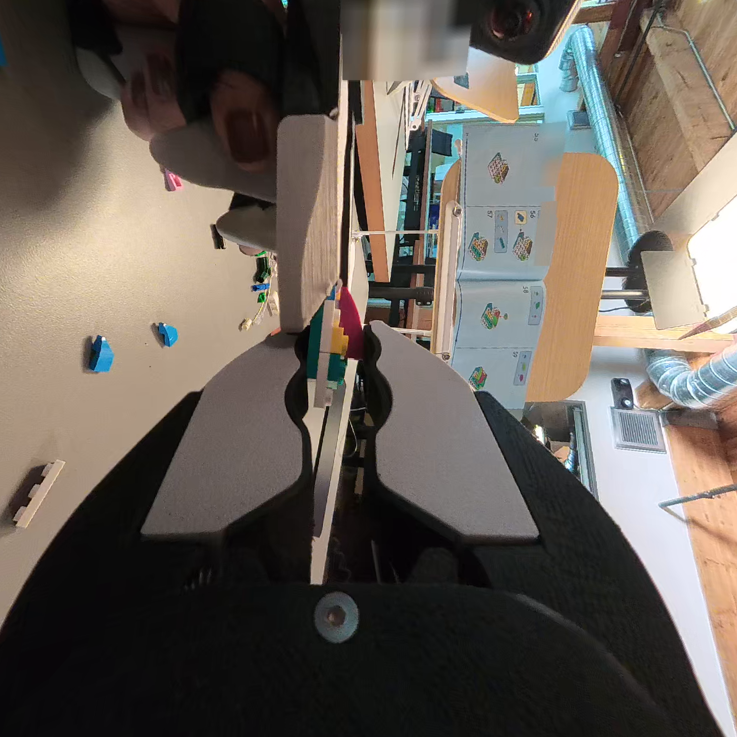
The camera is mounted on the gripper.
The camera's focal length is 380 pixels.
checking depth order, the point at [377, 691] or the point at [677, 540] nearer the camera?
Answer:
point at [377, 691]
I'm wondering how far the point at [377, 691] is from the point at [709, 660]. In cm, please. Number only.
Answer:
446
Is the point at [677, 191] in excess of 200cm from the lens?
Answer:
yes
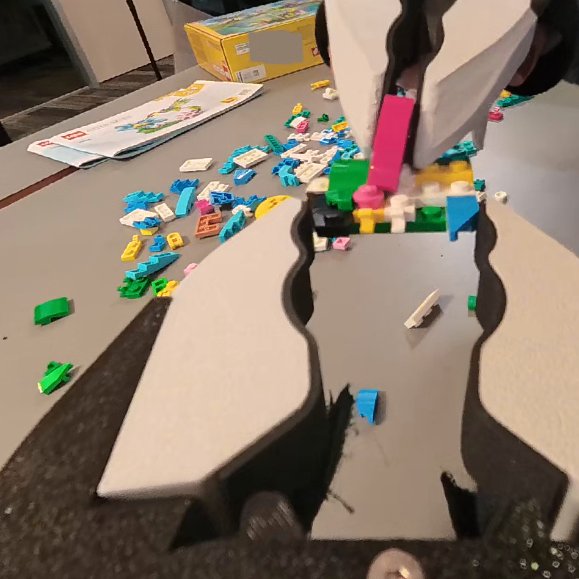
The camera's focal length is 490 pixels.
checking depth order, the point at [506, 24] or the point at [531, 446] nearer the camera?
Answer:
point at [531, 446]
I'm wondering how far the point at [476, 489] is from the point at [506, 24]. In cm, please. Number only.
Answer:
15
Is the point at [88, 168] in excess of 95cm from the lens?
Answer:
no
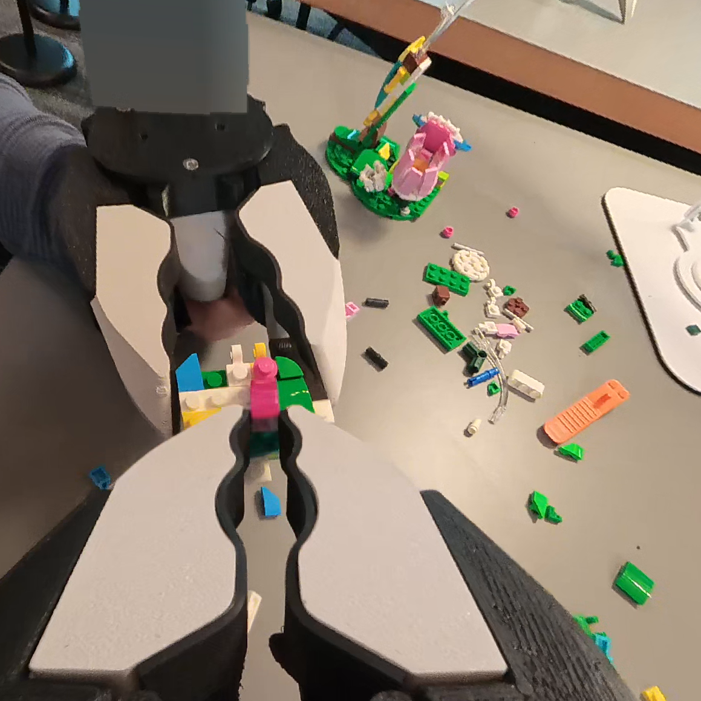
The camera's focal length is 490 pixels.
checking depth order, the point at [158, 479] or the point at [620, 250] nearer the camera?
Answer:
point at [158, 479]
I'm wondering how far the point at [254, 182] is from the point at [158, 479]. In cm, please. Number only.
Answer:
15
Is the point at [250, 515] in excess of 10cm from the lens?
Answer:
yes
